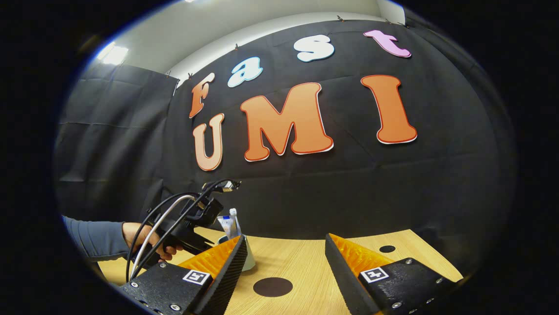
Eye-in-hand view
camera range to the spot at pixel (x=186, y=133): 0.902m
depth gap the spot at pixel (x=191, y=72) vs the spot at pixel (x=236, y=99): 0.304m
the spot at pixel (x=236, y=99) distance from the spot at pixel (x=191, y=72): 0.786m
